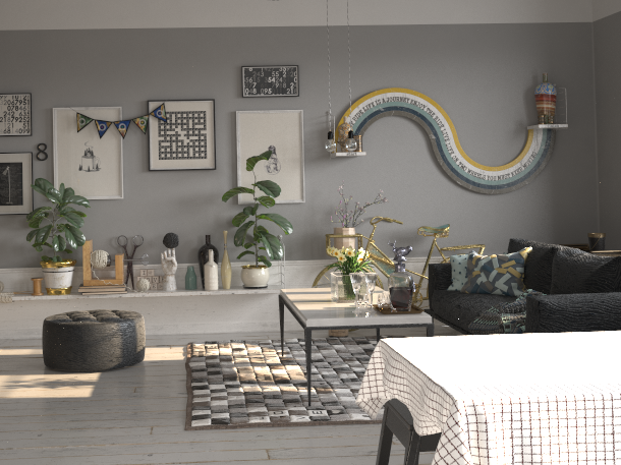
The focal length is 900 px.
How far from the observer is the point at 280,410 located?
16.5 feet

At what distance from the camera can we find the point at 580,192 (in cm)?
813

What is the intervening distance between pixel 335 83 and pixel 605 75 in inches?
90.8

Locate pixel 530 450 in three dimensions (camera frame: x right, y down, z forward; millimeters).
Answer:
(496, 491, 2143)

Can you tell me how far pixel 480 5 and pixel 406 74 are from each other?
895 millimetres

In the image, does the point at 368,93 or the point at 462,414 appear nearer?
the point at 462,414

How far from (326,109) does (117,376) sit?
3049 millimetres

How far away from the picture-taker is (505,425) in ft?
7.01

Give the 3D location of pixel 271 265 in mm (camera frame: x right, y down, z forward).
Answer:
(-327, 267, 7500)

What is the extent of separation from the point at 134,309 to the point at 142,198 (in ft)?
3.11

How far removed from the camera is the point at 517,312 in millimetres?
5805

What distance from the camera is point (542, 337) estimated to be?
2.92 meters

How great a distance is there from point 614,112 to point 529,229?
1.22 meters

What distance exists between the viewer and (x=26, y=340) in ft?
24.4

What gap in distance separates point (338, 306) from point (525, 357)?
3.03 meters

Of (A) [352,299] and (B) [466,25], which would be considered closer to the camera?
(A) [352,299]

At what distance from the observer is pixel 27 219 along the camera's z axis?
7.20m

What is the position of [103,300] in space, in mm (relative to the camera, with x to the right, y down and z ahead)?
(-1763, 583, 7617)

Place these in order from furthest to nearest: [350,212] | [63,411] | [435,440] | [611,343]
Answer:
[350,212] > [63,411] > [435,440] > [611,343]

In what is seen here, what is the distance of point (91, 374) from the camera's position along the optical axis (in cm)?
609

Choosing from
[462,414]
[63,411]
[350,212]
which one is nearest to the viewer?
[462,414]

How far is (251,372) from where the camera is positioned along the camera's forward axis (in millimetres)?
6015
